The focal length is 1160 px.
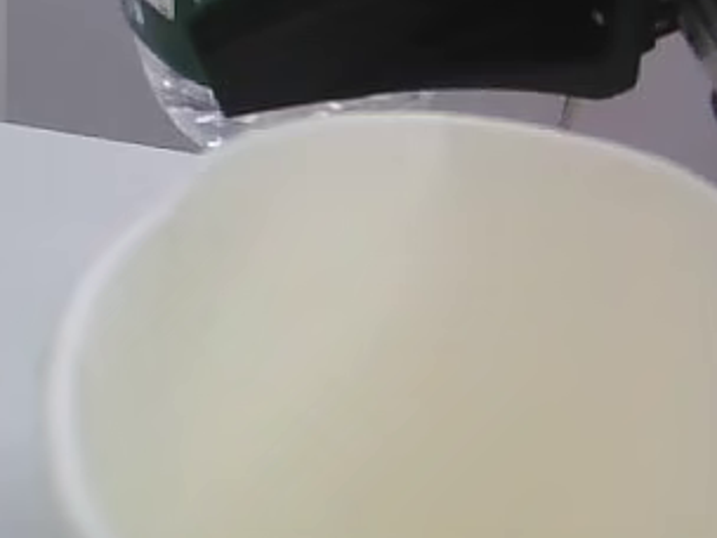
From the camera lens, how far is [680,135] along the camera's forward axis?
183.0 cm

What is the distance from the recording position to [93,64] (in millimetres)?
1570

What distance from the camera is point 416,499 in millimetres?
137

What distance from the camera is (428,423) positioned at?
0.136 meters

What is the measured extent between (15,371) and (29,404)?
18 mm

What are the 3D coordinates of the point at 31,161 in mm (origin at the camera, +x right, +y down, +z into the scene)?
(-138, -45, 495)

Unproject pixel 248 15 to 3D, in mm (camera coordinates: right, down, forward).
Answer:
(-17, -39, 181)

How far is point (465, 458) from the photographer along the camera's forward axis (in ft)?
0.445

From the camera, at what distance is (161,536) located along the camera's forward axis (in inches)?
4.65

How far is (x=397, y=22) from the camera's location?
18.3 cm

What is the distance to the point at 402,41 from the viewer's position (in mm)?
186

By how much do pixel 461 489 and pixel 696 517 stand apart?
0.032 metres

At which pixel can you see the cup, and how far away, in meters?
(458, 468), 0.136 meters

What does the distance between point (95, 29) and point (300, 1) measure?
142.7cm
